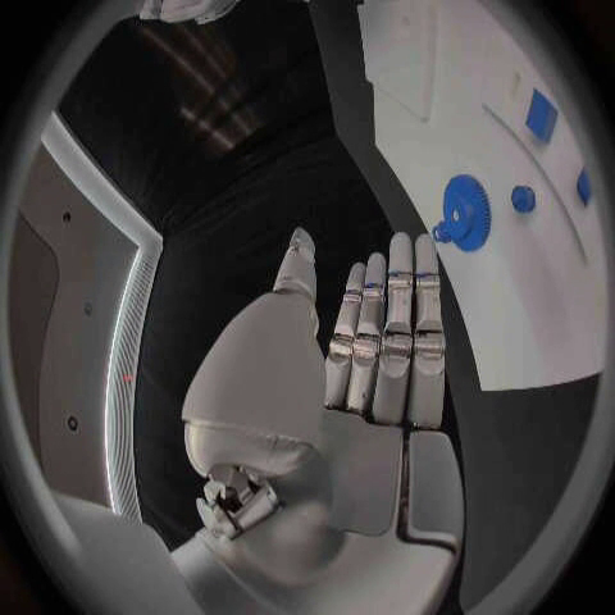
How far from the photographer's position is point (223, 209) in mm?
1081

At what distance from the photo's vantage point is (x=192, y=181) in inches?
40.07

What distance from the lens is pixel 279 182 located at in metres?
0.983

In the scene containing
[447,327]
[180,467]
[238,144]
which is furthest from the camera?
[238,144]

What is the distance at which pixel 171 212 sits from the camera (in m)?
1.120

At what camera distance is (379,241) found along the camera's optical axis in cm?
69.7

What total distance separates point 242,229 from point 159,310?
0.860 meters

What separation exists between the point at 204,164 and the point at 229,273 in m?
0.751

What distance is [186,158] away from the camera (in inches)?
34.43

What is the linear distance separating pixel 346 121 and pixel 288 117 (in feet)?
2.666

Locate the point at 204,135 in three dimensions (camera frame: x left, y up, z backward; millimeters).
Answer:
(701, 914, -810)

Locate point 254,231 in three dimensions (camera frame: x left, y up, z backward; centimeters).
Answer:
(32.0, 34.9, -93.2)

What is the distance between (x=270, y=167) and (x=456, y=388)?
132.7 cm

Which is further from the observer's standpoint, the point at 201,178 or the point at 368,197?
the point at 201,178

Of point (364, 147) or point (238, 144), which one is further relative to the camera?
point (238, 144)

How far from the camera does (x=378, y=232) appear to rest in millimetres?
723

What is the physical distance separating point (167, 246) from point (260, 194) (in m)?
1.016

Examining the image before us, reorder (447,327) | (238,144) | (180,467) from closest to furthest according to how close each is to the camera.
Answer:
1. (447,327)
2. (180,467)
3. (238,144)

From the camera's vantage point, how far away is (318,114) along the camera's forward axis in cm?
89.5

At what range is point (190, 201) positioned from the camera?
1125mm

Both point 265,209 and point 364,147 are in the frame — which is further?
point 265,209

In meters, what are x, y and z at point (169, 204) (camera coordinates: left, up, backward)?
(1.161, 0.684, -1.068)

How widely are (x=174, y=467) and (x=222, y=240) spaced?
1.173 metres
